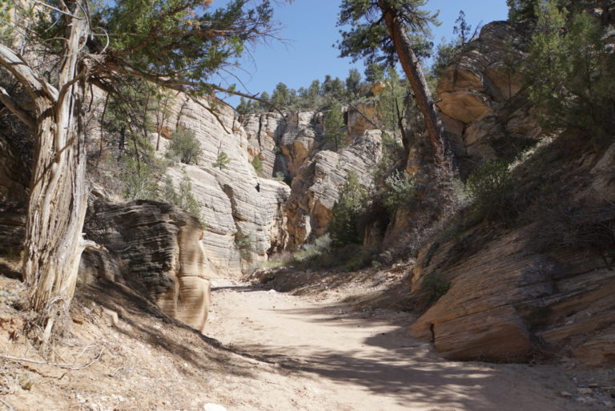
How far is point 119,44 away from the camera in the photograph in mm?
4418

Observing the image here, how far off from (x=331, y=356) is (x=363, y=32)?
14.2 metres

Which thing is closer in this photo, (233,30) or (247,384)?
(247,384)

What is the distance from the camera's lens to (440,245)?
9.94m

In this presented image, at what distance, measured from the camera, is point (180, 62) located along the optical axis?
16.8 ft

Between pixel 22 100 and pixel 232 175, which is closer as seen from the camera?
pixel 22 100

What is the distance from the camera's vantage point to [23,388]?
2.30 m

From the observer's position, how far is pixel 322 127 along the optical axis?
5619cm

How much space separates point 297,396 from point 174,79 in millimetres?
3810

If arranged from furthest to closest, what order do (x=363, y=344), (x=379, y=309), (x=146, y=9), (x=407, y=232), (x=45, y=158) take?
(x=407, y=232) > (x=379, y=309) > (x=363, y=344) > (x=146, y=9) > (x=45, y=158)

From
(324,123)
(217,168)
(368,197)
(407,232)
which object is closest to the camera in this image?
(407,232)

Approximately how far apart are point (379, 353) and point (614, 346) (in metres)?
2.90

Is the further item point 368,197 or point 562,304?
point 368,197

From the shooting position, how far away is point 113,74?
16.5 feet

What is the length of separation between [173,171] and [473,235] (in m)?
24.1

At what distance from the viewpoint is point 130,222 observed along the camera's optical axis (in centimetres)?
704

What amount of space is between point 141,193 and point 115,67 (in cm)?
1169

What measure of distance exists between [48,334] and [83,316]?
0.77 metres

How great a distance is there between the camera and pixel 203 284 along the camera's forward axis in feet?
24.0

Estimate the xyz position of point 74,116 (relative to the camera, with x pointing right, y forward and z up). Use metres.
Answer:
(-2.33, 3.92, 0.89)

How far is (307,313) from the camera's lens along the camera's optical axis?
10.4 meters

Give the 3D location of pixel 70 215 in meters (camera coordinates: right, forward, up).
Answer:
(-2.13, 3.52, -0.09)

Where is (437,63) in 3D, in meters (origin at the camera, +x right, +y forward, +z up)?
(8.89, 26.83, 9.69)
